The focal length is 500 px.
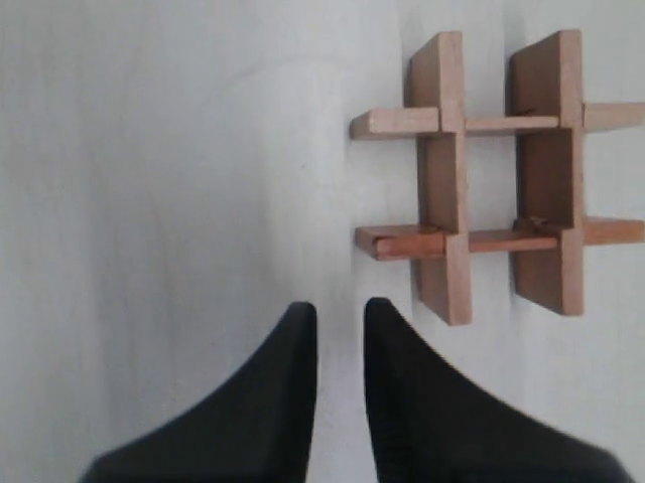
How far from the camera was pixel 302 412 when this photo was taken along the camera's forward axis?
3.37 inches

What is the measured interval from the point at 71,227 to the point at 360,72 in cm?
9.5

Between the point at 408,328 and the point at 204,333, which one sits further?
the point at 204,333

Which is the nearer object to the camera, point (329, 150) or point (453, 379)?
point (453, 379)

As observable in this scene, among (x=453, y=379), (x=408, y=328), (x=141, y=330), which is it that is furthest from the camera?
(x=141, y=330)

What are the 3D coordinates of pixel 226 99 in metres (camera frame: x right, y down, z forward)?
(-0.028, -0.036, 0.145)

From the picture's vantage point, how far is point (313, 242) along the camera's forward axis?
0.152 m

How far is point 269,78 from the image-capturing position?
147mm

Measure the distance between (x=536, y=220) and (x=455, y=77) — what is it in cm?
5.1

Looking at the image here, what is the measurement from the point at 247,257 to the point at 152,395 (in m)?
0.050

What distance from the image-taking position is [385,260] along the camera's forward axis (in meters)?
0.134

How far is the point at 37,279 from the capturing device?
5.58 inches

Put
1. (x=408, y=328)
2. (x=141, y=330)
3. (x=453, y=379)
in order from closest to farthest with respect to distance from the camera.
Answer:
(x=453, y=379) < (x=408, y=328) < (x=141, y=330)

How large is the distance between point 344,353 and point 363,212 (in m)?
0.045

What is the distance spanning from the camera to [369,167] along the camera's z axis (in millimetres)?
153

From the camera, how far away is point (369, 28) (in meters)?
0.149

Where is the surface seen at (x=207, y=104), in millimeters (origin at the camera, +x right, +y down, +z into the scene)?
(-33, -34, 145)

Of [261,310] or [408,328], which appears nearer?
[408,328]

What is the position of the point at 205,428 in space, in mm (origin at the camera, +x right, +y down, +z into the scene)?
(-15, 27, 65)

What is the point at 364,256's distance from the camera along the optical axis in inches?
6.08

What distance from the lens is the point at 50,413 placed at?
5.70 inches

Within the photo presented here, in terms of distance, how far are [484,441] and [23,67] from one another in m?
0.144

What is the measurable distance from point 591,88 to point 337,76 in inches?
3.23
